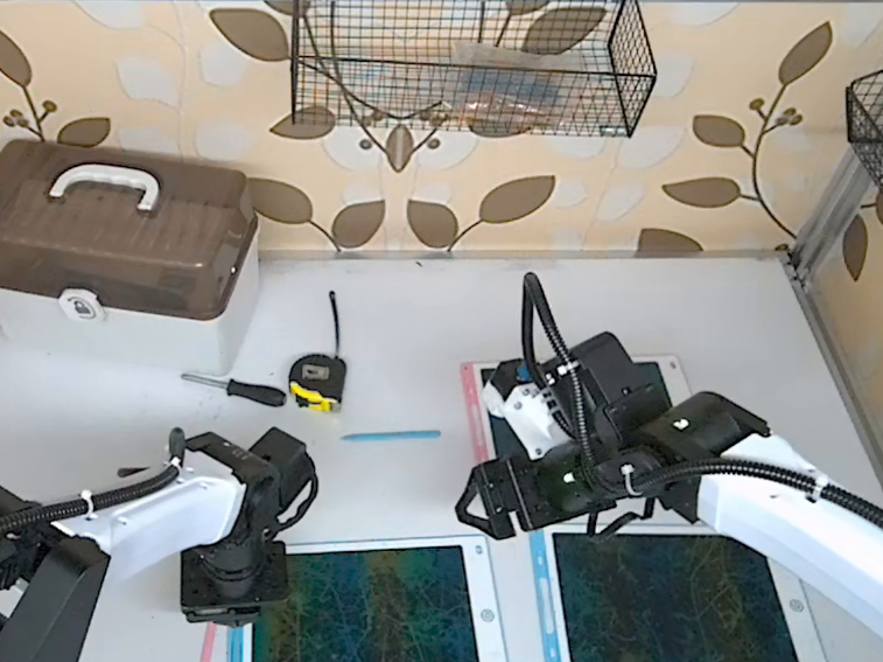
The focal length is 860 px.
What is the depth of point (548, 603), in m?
0.91
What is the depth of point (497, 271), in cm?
121.9
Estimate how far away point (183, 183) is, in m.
1.02
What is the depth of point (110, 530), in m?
0.52
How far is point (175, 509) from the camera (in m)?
0.59
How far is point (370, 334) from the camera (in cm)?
113.9
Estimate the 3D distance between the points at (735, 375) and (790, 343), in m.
0.11
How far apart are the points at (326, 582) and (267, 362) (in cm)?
30.4
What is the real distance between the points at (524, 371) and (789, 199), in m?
0.66
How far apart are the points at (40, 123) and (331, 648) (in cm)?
73.8
